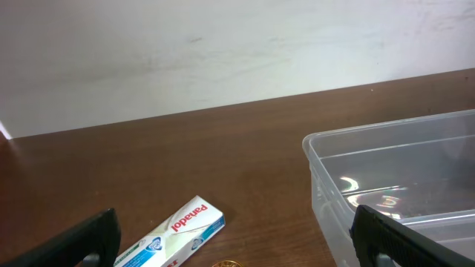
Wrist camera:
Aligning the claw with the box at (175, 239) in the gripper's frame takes 67mm left and 141mm down.
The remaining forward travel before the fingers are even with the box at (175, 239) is 109mm.
